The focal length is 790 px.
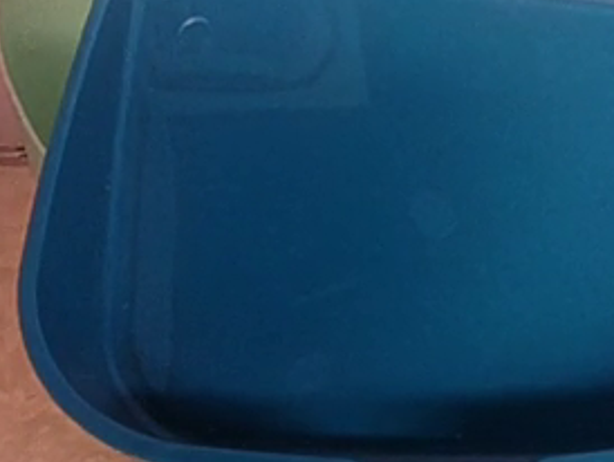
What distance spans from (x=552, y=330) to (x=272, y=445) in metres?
0.043

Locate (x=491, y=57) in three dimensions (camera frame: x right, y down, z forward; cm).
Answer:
(2.9, -2.8, 12.3)

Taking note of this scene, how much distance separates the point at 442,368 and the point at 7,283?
47.1 centimetres

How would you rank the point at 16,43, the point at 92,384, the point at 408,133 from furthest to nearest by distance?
1. the point at 16,43
2. the point at 408,133
3. the point at 92,384

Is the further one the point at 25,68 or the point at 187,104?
the point at 25,68

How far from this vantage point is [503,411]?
10.5 centimetres

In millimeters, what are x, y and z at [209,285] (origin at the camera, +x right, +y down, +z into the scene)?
(-14, 8, 113)

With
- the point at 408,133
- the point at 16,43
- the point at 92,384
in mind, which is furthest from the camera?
the point at 16,43

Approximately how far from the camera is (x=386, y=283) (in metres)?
0.111

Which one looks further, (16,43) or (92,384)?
(16,43)

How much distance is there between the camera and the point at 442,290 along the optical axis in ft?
0.363

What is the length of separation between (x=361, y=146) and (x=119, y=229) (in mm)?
38

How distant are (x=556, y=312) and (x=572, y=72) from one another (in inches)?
1.60

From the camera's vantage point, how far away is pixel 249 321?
11.1 cm

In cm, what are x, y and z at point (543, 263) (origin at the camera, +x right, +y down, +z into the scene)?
(3.4, 0.5, 11.1)

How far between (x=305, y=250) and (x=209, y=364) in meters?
0.021

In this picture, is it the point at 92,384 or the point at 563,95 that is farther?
the point at 563,95

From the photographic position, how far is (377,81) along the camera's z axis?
0.402 feet

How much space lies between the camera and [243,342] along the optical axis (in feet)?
0.360

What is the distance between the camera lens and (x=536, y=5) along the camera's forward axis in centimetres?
12.7

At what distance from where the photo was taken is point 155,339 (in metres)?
0.111

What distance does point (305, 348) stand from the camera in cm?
10.9
